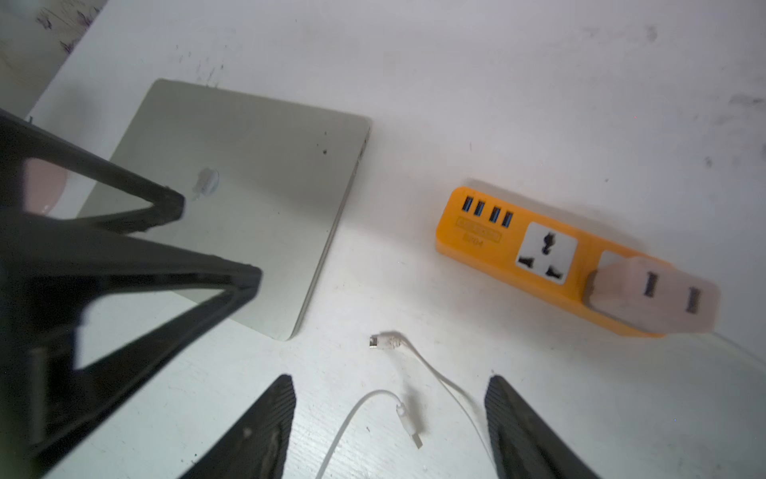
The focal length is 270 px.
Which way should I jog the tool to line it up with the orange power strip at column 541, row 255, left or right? right
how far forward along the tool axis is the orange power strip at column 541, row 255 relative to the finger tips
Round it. 11 cm
